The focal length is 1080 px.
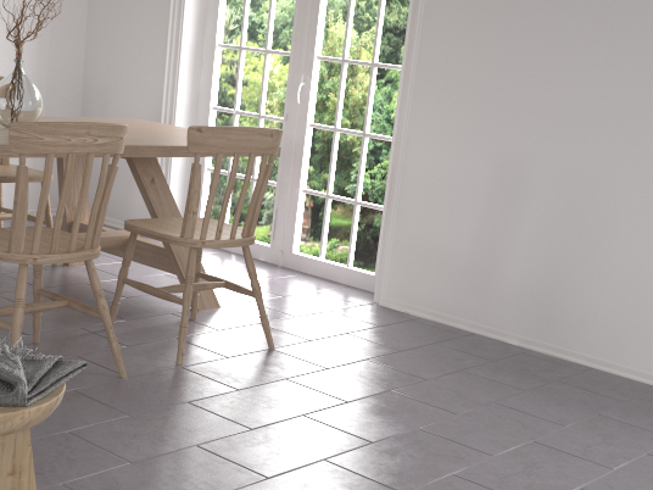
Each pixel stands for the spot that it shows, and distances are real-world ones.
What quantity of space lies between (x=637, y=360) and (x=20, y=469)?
10.1 feet

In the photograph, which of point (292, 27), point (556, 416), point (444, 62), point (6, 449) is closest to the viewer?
point (6, 449)

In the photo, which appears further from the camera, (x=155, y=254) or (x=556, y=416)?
(x=155, y=254)

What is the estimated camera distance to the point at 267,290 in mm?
5460

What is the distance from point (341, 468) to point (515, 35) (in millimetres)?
2431

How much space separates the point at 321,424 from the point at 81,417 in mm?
786

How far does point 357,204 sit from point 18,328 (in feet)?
8.46

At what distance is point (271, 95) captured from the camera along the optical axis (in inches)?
240

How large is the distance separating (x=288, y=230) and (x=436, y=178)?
1.18 metres

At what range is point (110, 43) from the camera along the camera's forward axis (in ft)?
21.7

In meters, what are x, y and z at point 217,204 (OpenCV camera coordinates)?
(-0.65, -0.24, 6.43)

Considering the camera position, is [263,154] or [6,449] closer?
[6,449]

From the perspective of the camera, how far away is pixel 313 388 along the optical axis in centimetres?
397

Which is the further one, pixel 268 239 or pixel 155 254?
pixel 268 239

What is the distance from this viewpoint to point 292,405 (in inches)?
148

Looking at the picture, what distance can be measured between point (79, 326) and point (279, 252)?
1.86 m

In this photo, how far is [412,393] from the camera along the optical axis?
4051 mm

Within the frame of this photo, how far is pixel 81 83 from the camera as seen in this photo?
680 cm

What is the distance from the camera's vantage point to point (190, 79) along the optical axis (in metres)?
6.38

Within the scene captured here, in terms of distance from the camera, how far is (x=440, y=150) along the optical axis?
5160 millimetres

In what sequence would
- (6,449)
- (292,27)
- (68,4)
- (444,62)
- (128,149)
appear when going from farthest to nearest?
(68,4) > (292,27) > (444,62) > (128,149) > (6,449)

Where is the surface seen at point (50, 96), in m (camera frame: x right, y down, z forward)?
(-1.69, -0.90, 6.64)

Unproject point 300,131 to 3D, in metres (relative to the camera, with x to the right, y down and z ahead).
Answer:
(-0.14, -0.62, 5.96)
